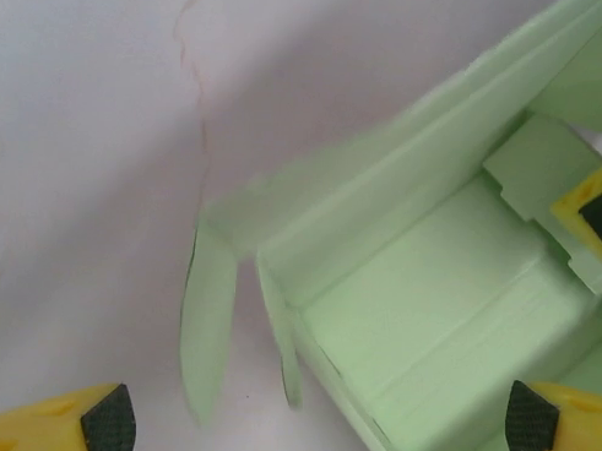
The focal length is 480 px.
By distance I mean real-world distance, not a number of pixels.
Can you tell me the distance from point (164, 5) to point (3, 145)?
13.2 centimetres

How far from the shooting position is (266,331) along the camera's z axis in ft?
0.776

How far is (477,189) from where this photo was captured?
26.1 cm

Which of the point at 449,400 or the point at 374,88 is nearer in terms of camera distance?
the point at 449,400

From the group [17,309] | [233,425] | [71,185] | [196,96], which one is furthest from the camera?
[196,96]

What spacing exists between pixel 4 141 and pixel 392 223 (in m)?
0.223

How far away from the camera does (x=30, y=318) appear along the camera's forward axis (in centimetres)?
24.0

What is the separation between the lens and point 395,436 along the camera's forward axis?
0.218 m

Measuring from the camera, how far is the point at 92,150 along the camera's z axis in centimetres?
27.5

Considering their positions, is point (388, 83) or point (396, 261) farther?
point (388, 83)

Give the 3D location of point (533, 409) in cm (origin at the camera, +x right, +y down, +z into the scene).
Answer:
(4.1, 3.2, 8.2)

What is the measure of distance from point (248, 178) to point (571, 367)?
190 millimetres

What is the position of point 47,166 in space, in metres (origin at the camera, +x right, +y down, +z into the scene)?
(-0.141, -0.033, 0.271)

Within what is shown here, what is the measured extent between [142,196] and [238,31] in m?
0.124

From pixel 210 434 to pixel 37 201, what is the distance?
15.5 cm

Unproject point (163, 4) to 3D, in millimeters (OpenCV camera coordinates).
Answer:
(-89, -144, 314)

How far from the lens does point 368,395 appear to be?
0.225 m

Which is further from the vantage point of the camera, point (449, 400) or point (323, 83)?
point (323, 83)

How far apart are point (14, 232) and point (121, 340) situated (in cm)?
8.6

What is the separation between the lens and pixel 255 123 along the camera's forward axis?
0.921ft

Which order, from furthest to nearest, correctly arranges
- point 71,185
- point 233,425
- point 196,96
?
point 196,96 > point 71,185 > point 233,425

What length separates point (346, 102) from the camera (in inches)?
11.26

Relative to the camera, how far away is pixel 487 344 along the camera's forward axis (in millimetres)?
232
